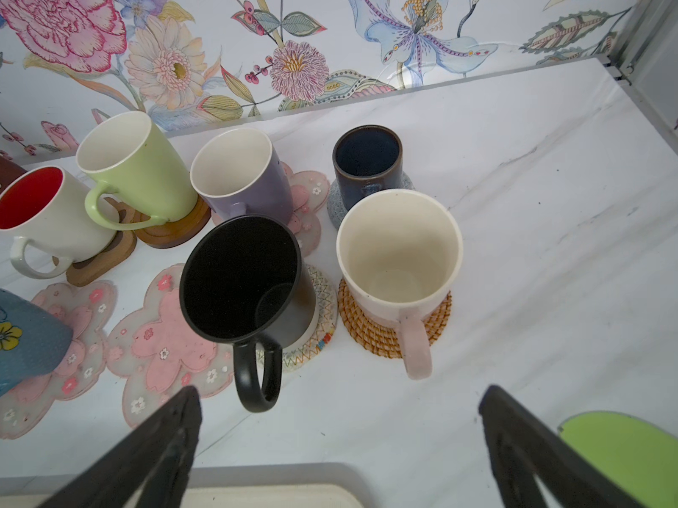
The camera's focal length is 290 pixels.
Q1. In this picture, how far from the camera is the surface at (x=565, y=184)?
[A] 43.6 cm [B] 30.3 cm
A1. B

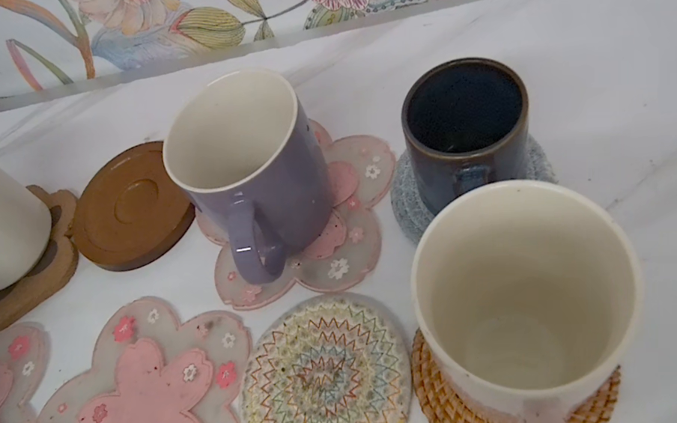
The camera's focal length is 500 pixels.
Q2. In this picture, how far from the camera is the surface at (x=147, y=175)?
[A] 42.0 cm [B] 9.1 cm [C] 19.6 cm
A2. A

